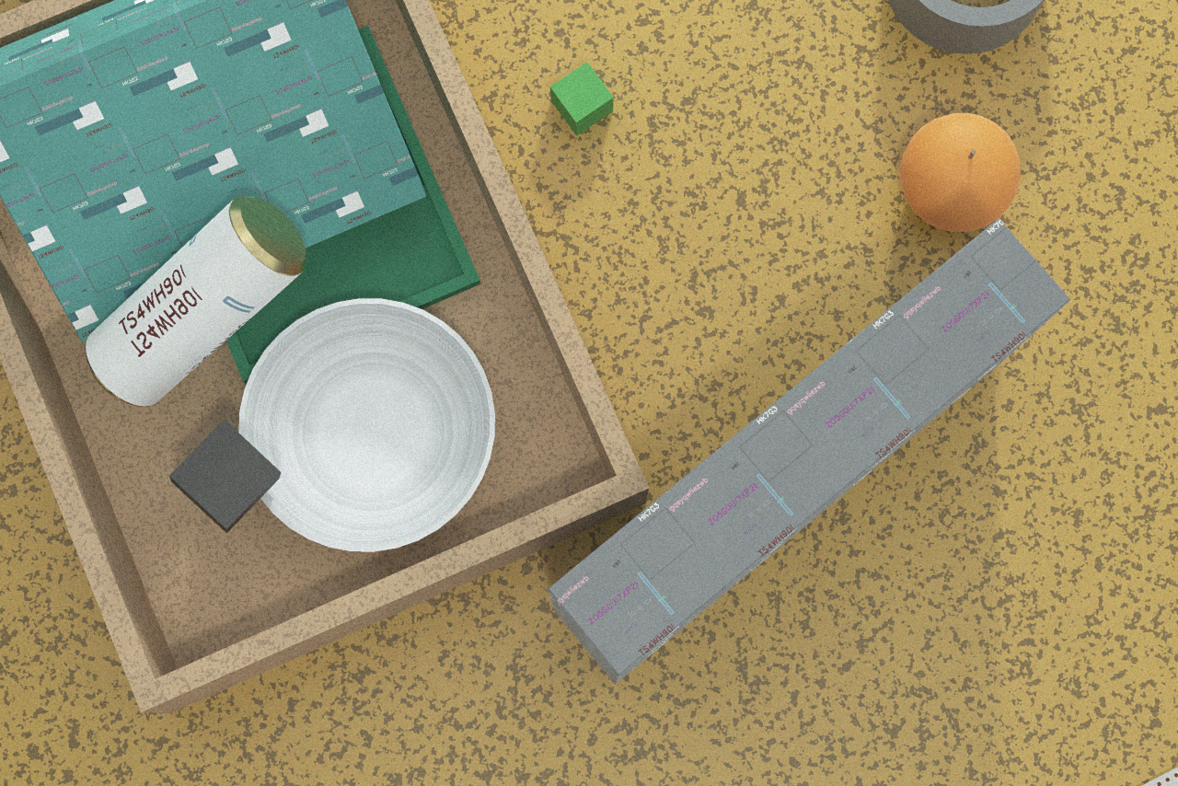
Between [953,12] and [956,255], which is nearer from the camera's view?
[956,255]

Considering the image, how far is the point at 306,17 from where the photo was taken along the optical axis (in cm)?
105.5

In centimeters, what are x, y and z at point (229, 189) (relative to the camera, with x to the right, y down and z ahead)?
(-20.1, -11.4, 109.2)

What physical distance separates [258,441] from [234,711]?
157 millimetres

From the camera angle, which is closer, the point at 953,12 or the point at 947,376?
the point at 947,376

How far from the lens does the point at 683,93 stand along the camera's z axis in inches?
46.76

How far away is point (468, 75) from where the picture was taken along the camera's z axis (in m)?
1.190

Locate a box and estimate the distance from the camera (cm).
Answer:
(805, 451), 96.0 cm

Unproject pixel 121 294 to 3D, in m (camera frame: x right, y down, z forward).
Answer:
(-0.265, -0.056, 1.105)

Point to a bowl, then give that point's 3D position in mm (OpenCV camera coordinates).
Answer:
(369,423), at (-129, 18, 1147)

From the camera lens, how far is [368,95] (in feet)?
3.567

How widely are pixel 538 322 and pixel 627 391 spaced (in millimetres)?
67

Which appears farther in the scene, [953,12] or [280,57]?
[953,12]

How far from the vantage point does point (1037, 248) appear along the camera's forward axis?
117.1 cm

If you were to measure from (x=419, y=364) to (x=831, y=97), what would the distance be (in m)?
0.299

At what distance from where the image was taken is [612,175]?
1.179 m

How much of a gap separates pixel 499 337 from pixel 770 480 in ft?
0.847

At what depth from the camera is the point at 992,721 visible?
3.685ft

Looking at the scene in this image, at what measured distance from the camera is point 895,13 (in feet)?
3.912
